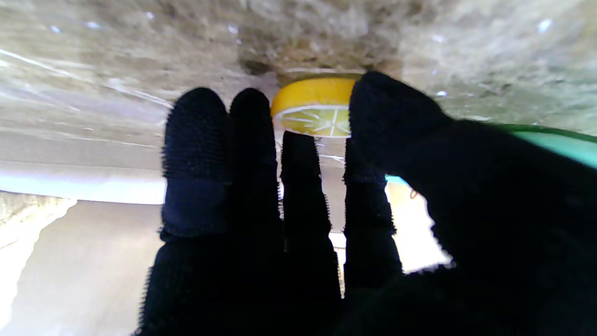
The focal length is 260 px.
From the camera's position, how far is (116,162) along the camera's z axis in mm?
363

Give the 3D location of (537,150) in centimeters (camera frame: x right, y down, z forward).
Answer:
(4.9, -0.3, 5.1)

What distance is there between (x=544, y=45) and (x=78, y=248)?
0.489m

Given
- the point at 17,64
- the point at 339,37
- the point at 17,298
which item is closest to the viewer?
the point at 339,37

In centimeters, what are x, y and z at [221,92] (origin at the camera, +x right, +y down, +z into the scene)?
(-3.7, -3.4, 12.1)

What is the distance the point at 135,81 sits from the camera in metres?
0.111

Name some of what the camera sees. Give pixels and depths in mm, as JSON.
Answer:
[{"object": "yellow candy", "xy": [312, 107], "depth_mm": 101}]

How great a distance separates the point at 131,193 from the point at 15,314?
0.191m

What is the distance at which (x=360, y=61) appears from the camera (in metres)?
0.077

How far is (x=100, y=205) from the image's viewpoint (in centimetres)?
37.8

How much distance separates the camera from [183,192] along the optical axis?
0.074 metres

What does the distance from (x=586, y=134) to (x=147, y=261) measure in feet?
1.465

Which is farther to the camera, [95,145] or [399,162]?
[95,145]

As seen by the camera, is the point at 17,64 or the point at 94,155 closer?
the point at 17,64

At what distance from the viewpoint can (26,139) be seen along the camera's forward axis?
1.147 feet

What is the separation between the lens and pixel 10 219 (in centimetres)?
34.3

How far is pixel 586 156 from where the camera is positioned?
0.352 ft

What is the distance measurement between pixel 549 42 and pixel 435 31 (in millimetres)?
28
